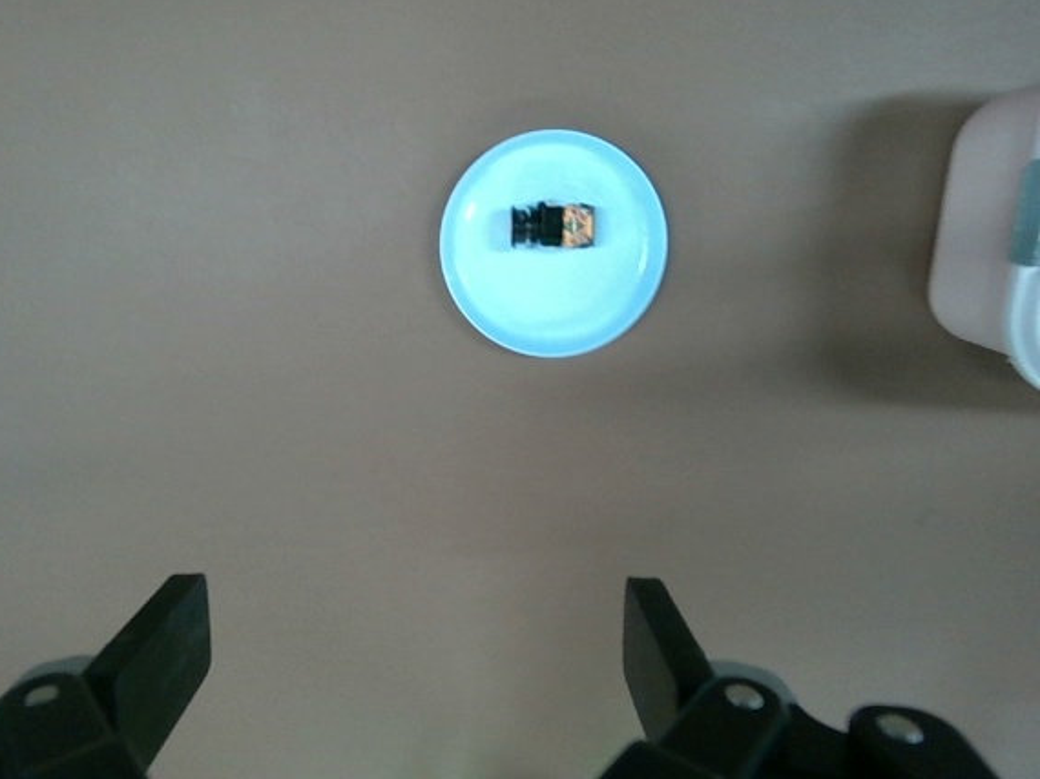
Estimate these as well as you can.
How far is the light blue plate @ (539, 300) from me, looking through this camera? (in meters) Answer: Around 0.605 m
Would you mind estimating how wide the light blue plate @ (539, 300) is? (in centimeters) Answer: Around 18.7 cm
